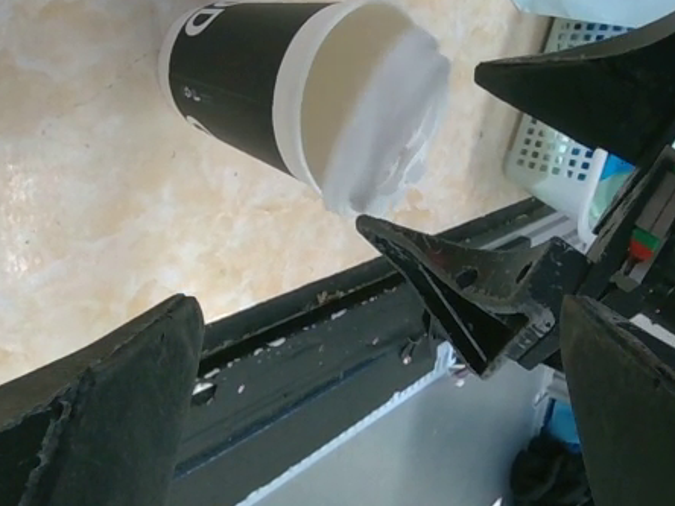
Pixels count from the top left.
Given the spot at (608, 63) and the spot at (87, 201), return the one closer to the camera. -> spot at (608, 63)
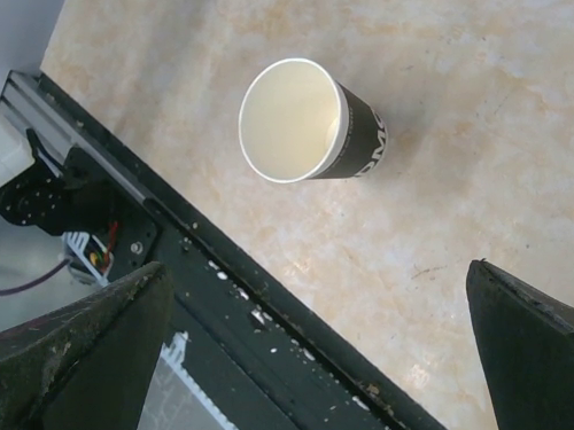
Given the spot at (233, 317) and the spot at (359, 195), return the one closer to the camera. -> spot at (359, 195)
